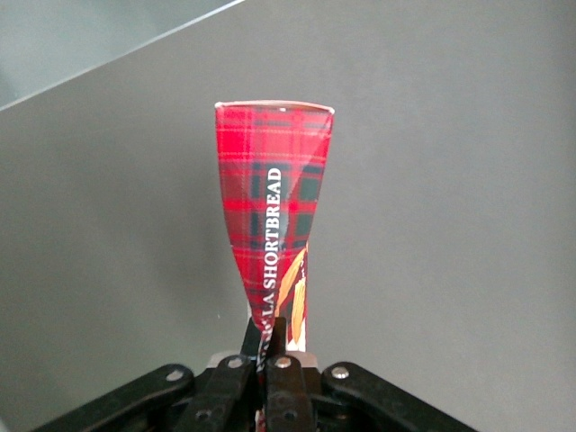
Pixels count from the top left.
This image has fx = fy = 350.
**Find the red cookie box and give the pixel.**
<271, 197>

